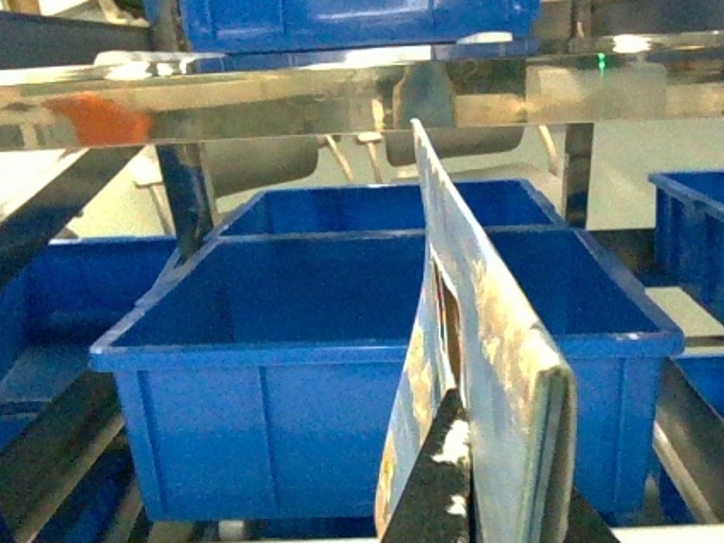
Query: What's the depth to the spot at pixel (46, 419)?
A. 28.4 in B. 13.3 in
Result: A.
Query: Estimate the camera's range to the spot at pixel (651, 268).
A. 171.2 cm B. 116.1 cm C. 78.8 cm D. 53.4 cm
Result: B.
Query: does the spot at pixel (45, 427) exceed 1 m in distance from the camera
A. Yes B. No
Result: B.
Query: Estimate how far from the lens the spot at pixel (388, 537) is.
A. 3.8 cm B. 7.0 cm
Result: B.
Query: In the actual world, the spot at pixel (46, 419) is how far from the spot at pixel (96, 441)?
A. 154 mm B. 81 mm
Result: B.
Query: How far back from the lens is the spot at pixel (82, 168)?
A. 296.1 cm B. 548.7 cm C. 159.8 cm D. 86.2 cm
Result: D.
